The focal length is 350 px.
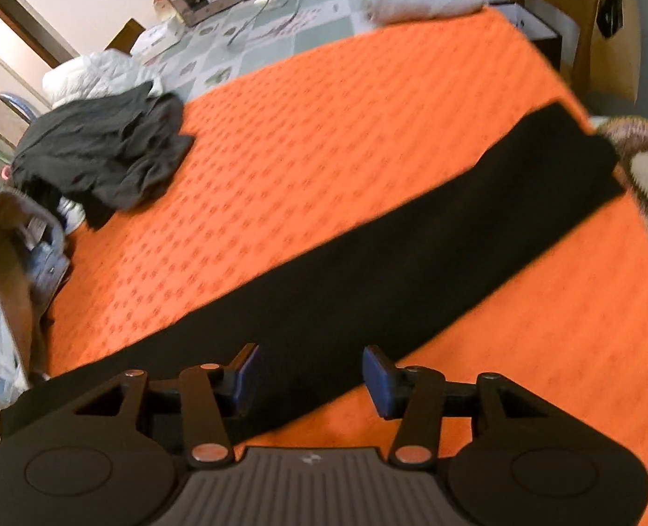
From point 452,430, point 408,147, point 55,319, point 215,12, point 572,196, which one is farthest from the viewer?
point 215,12

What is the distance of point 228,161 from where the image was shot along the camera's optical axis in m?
0.378

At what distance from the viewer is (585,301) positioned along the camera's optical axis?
0.602ft

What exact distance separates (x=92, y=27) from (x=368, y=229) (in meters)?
1.340

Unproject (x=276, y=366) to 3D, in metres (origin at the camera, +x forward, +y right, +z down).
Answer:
(0.244, -0.034, 0.076)

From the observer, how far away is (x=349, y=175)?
30.2 centimetres

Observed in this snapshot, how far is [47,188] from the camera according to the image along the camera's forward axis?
1.471 ft

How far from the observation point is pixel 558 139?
229 mm

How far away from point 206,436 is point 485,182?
247 mm

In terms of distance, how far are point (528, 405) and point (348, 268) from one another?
7.55 inches

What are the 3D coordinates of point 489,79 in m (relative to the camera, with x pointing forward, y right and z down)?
(0.292, 0.171, -0.190)

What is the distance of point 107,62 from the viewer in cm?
48.5

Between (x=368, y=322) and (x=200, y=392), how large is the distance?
0.549 feet

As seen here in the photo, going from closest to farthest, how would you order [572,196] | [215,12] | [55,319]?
[572,196]
[55,319]
[215,12]

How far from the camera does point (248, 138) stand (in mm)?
387

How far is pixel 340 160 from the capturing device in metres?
0.313

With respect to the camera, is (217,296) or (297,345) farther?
(217,296)

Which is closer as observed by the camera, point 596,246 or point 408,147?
point 596,246

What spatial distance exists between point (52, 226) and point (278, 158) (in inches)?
15.23

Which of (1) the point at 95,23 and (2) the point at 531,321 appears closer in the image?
(2) the point at 531,321

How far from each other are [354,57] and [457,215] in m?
0.277

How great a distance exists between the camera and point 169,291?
12.79 inches

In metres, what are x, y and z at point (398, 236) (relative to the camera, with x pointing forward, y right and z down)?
(0.252, 0.055, -0.019)
